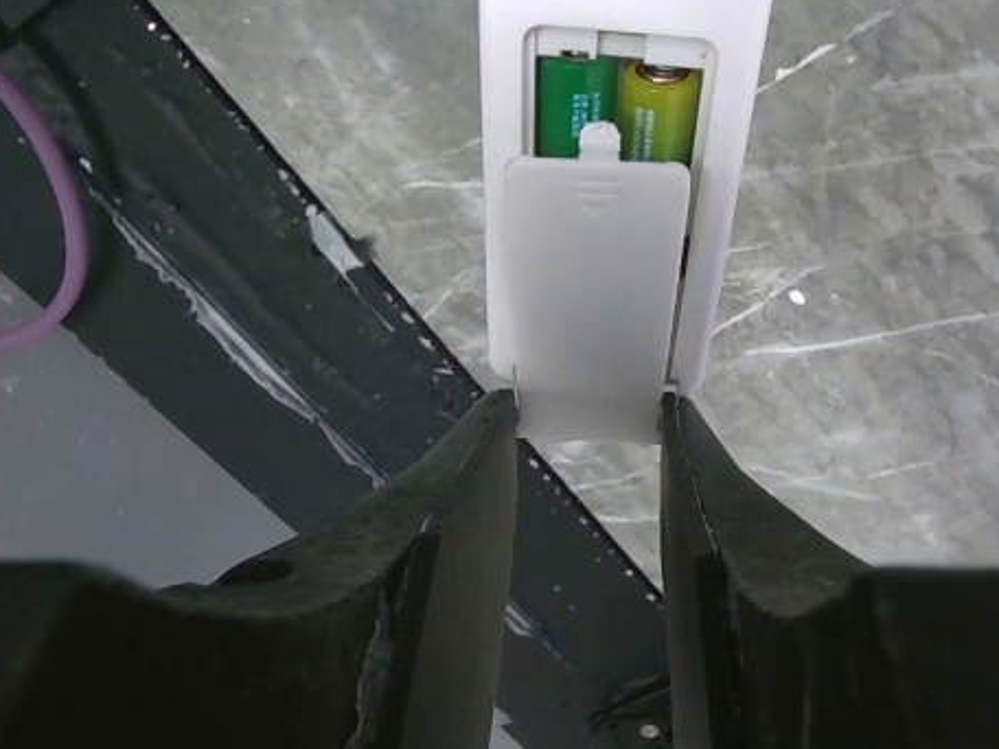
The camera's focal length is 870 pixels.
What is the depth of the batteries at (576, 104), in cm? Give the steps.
Real span ≈ 1.1 cm
Edge pixels: (534, 102), (613, 107)
Apparent span = √((613 - 534)² + (107 - 102)²) = 79 px
Distance = focal length × real span / apparent span = 870 × 1.1 / 79 = 12.1 cm
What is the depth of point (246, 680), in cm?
4.7
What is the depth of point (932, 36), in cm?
30.3
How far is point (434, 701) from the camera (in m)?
0.077
